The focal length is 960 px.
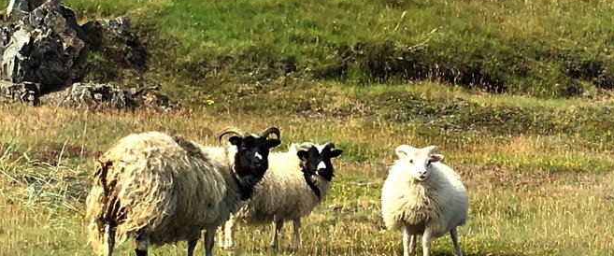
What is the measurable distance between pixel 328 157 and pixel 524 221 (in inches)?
161

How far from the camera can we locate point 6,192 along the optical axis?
17.2m

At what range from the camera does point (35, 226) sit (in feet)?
49.6

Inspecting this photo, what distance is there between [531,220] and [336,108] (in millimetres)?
19645

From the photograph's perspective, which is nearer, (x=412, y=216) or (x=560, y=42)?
(x=412, y=216)

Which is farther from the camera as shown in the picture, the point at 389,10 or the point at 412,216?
the point at 389,10

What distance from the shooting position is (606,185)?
22764 millimetres

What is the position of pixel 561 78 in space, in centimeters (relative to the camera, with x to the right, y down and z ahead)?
(1112, -215, 4205)

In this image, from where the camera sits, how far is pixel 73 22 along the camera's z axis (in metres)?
38.7

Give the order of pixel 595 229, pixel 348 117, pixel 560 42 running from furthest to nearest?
1. pixel 560 42
2. pixel 348 117
3. pixel 595 229

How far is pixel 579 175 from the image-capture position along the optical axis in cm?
2455

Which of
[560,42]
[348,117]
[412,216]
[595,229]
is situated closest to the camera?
[412,216]

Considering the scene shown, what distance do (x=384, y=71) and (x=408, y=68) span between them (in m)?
1.11

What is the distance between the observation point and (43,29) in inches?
1440

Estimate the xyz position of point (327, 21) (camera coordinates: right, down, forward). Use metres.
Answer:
(0.95, -4.96, 44.44)

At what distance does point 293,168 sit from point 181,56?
25394 millimetres

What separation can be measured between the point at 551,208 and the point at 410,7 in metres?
28.7

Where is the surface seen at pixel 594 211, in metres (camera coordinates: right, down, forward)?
(5.64, 1.64, 18.81)

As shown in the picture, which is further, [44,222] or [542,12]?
[542,12]

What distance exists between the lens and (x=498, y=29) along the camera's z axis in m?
44.9

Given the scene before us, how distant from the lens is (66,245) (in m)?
13.9

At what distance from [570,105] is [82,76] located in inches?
757

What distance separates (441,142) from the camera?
30602mm
